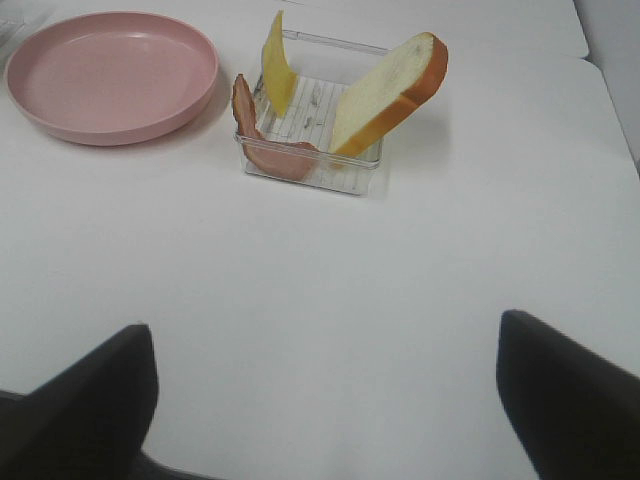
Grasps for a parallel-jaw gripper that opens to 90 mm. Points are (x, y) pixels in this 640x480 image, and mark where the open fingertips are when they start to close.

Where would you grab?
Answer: [[354, 72], [452, 87]]

